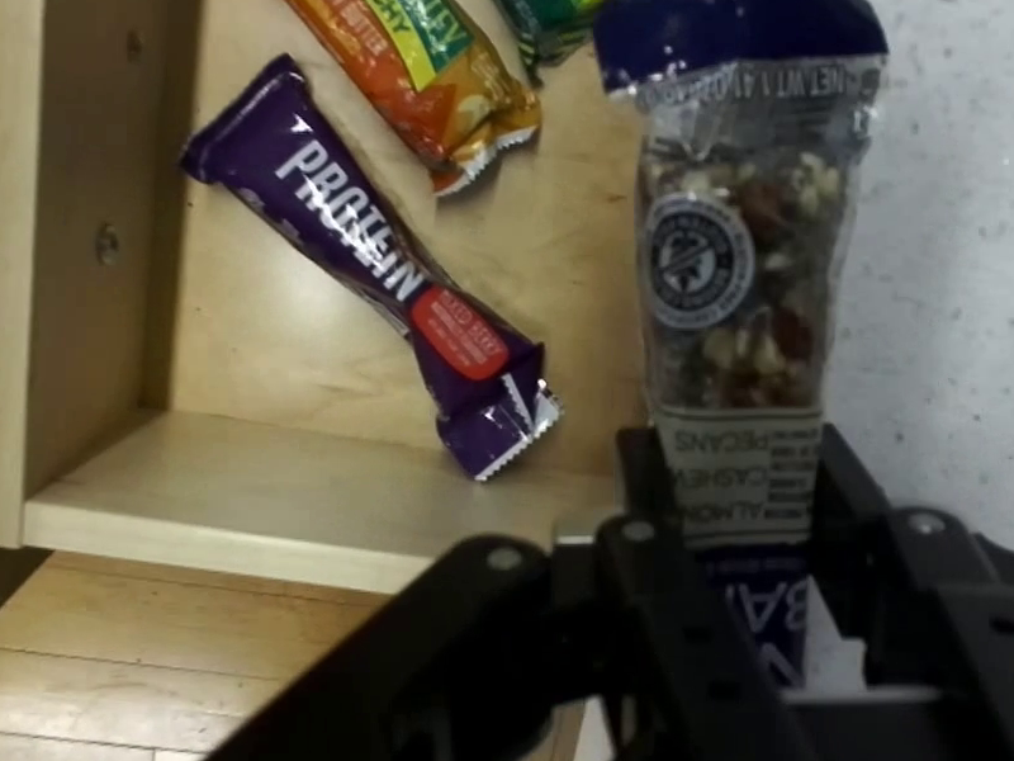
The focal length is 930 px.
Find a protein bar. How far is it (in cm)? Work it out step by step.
Location: (368, 254)
Opposite edges: (229, 104), (538, 439)
Span in the image = sqrt((538 - 229)**2 + (439 - 104)**2) = 456 px
Real span ~ 14.8 cm
Depth = focal length * real span / span in the image = 930 * 14.8 / 456 = 30.2 cm
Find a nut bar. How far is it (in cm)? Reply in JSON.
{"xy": [744, 258], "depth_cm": 13.0}
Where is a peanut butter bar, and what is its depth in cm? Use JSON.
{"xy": [401, 48], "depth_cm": 28.6}
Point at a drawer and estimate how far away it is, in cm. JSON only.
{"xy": [273, 349], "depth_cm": 33.2}
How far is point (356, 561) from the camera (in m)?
0.260
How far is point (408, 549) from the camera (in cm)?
26.5
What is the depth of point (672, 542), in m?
0.119
